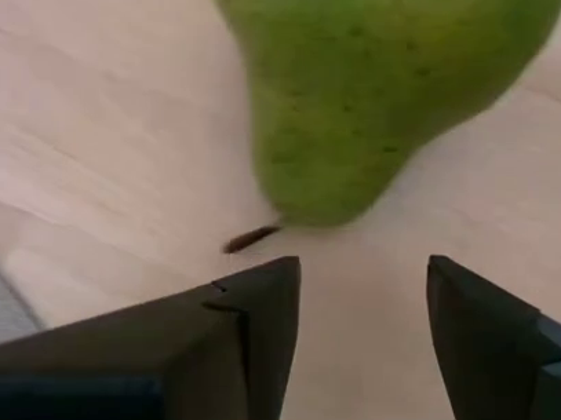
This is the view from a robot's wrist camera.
The straight-line distance between the gripper tips and the green pear located at (381, 73) is five centimetres.
